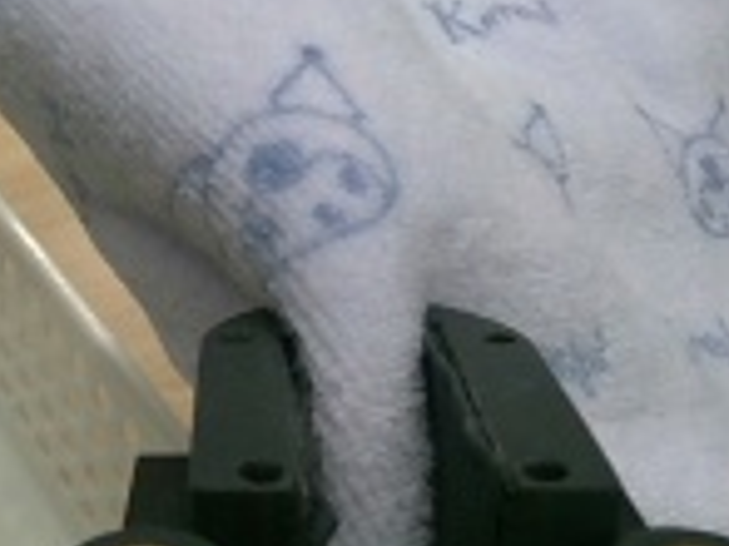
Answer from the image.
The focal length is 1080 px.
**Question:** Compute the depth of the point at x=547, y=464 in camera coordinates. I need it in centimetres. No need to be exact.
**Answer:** 8 centimeters

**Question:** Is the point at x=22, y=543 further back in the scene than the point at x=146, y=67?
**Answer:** Yes

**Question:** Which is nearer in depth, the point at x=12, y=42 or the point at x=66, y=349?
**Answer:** The point at x=12, y=42

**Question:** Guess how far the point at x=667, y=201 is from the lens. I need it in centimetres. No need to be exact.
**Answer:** 19 centimeters

